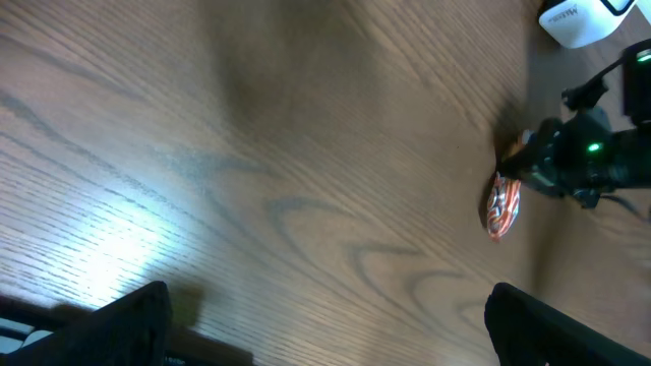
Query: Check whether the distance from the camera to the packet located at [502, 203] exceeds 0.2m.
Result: Yes
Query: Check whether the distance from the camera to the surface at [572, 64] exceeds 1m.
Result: No
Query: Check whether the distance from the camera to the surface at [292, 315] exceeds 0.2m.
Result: Yes
